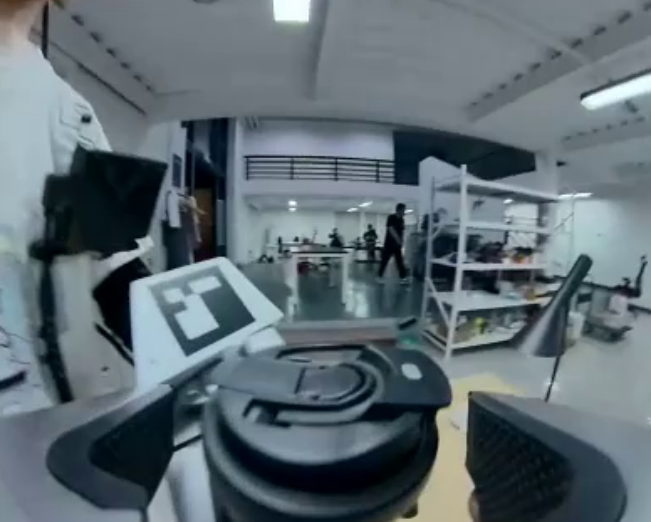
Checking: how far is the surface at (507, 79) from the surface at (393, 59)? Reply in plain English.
The 3D distance between the surface at (507, 79) and the surface at (393, 59) comes to 4 ft.
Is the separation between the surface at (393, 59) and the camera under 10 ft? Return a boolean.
True
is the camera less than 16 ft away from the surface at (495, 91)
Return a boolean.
True
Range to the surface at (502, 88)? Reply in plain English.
By my estimate, the surface at (502, 88) is 7 ft from the camera.
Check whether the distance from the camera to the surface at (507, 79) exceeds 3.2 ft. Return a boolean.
True
